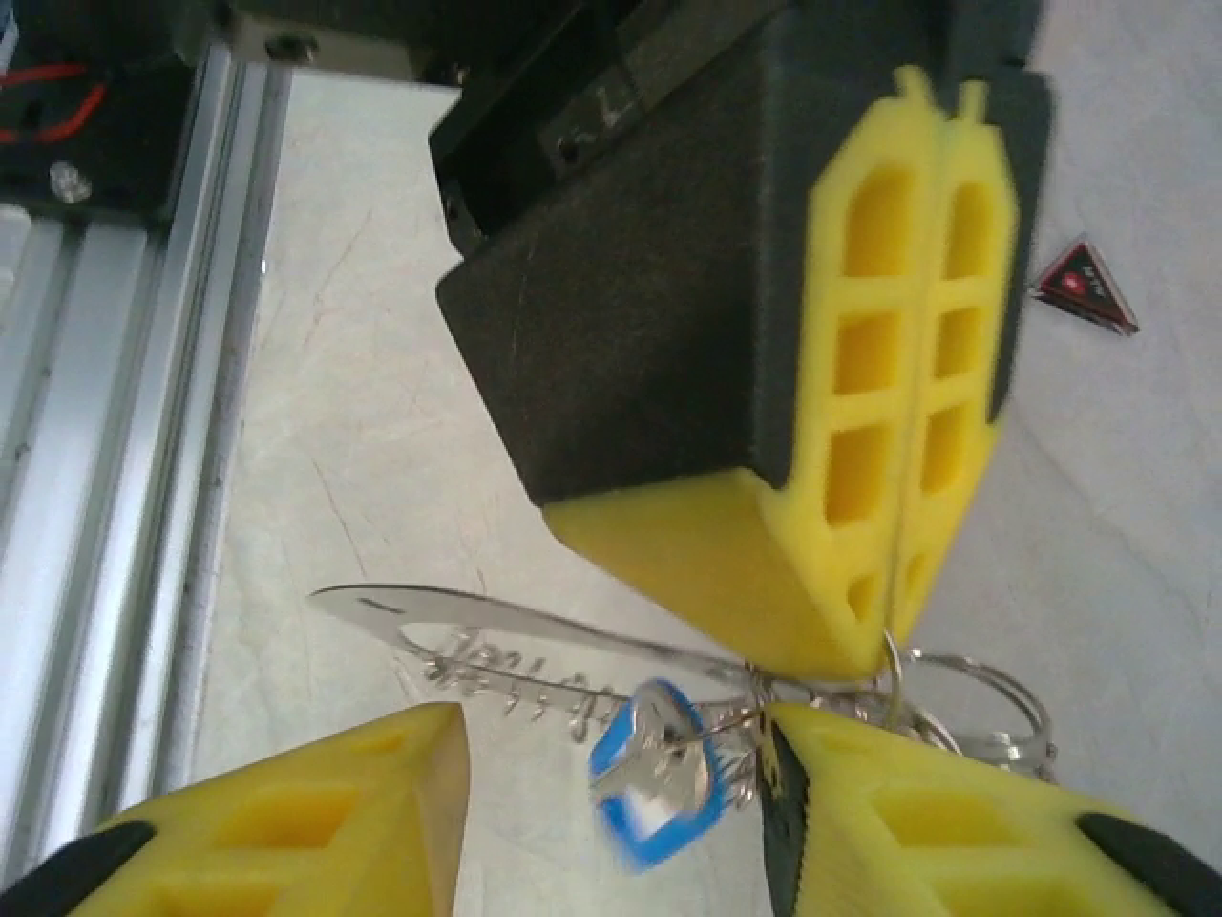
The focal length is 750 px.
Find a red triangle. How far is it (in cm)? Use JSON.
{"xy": [1075, 285], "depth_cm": 42.6}
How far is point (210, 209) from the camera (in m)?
0.320
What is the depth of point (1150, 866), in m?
0.057
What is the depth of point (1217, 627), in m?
0.359
